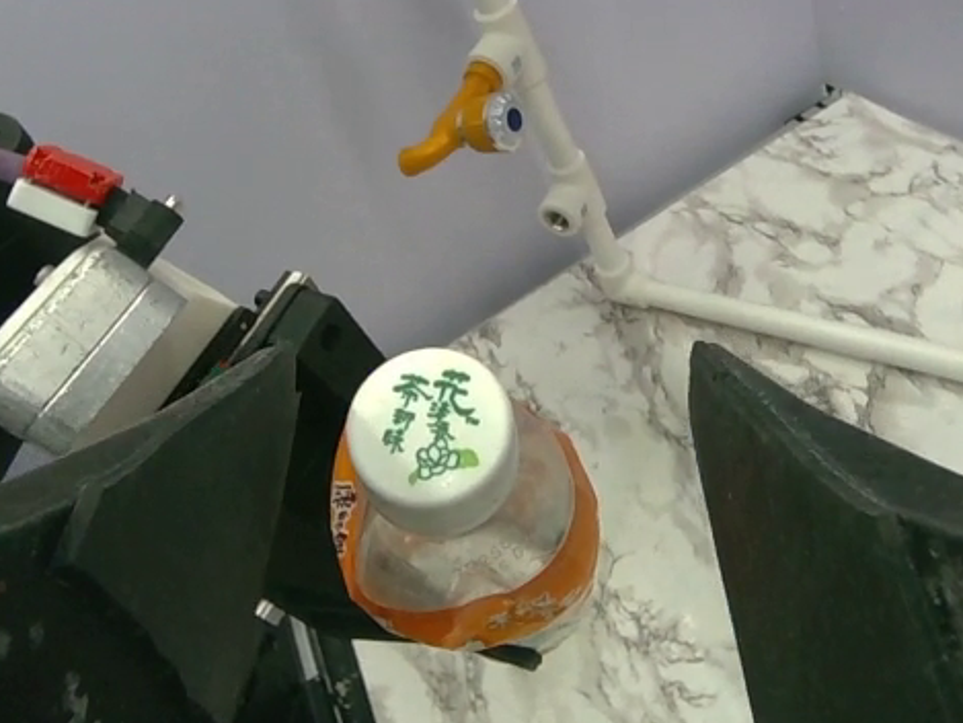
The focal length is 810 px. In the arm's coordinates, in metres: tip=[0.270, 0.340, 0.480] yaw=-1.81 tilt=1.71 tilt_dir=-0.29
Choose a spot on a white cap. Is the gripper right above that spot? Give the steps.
White cap: at (430, 422)
Spot straight below the gripper: (546, 466)
Offset right in the picture ≈ -0.011 m
Offset up in the picture ≈ -0.010 m, after correcting for the viewing angle (in raw pixels, the point is above the landing spot)
Picture right, in the arm's axes = (cos(yaw), sin(yaw)) = (cos(-1.81), sin(-1.81)) = (-0.237, -0.972)
Picture up, in the arm's axes = (-sin(yaw), cos(yaw)) = (0.972, -0.237)
Move = offset right × picture right + offset up × picture up = -0.011 × (-0.237, -0.972) + (-0.010) × (0.972, -0.237) = (-0.007, 0.013) m
Target = tip + move = (0.270, 0.340) + (-0.007, 0.013) = (0.263, 0.353) m
Length of the move = √((-0.007)² + 0.013²) = 0.015 m
Lined up (within 0.02 m)? 0.015 < 0.02, so yes
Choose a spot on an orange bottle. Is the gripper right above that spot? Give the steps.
Orange bottle: at (463, 498)
Spot straight below the gripper: (546, 466)
Offset right in the picture ≈ -0.007 m
Offset up in the picture ≈ -0.021 m
Picture right, in the arm's axes = (cos(yaw), sin(yaw)) = (cos(-1.81), sin(-1.81)) = (-0.237, -0.972)
Picture up, in the arm's axes = (-sin(yaw), cos(yaw)) = (0.972, -0.237)
Move = offset right × picture right + offset up × picture up = -0.007 × (-0.237, -0.972) + (-0.021) × (0.972, -0.237) = (-0.019, 0.012) m
Target = tip + move = (0.270, 0.340) + (-0.019, 0.012) = (0.251, 0.352) m
Length of the move = √((-0.019)² + 0.012²) = 0.022 m
Lined up (within 0.02 m)? 0.022 ≥ 0.02, so no
